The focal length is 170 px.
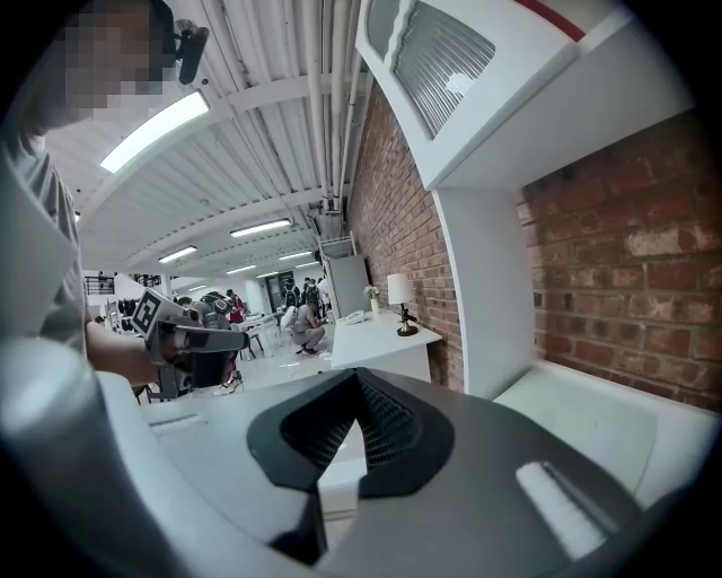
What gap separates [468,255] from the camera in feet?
0.904

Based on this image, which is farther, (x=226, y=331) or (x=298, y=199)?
(x=298, y=199)

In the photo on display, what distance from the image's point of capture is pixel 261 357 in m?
3.124

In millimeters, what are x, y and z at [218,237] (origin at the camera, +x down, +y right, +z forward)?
(-1095, -3262, 3134)

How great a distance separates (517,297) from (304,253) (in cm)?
421.6

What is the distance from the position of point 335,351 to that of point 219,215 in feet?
11.040

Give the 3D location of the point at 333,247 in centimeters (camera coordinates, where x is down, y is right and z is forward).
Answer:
(-68.5, -49.8, 301.8)

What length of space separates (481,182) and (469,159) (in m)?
0.102

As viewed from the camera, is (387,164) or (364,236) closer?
(387,164)

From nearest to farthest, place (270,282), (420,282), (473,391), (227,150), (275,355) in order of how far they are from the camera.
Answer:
(473,391)
(420,282)
(227,150)
(275,355)
(270,282)

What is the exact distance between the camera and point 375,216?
1663mm

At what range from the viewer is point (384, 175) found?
1180mm

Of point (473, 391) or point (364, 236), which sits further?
point (364, 236)

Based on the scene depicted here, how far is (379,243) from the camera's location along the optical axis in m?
1.731

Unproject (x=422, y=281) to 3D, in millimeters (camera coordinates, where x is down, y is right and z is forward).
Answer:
(-23, 387, 1026)

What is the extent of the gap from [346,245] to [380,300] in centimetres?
138.6

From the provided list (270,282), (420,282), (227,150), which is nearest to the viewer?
(420,282)

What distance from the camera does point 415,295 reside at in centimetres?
116.0

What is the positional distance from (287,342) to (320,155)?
3.995 metres

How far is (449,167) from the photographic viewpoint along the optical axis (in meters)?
0.212

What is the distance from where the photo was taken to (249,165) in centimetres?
174.0

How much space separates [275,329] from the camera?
4363 millimetres

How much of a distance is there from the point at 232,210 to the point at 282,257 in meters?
1.715
